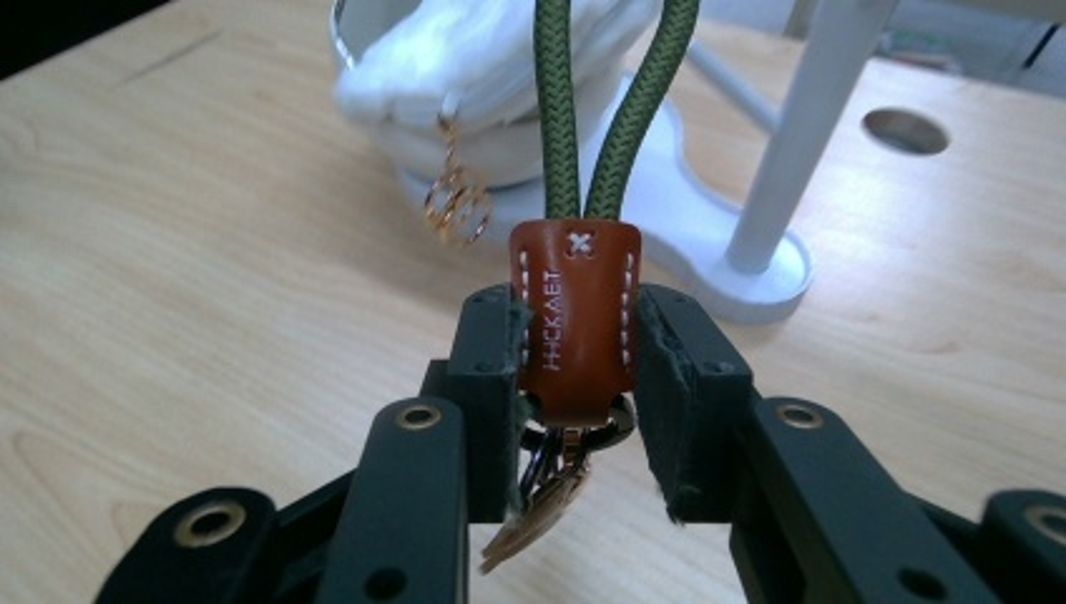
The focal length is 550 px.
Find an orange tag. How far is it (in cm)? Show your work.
Location: (574, 257)
Edges: (575, 220), (575, 426)
Size in the image = 426 − 220 = 206 px
Actual size ≈ 3.4 cm
Distance = focal length × actual size / size in the image = 550 × 3.4 / 206 = 9.1 cm
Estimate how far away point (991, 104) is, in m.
0.355
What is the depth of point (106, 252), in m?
0.274
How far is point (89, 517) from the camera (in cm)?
19.4
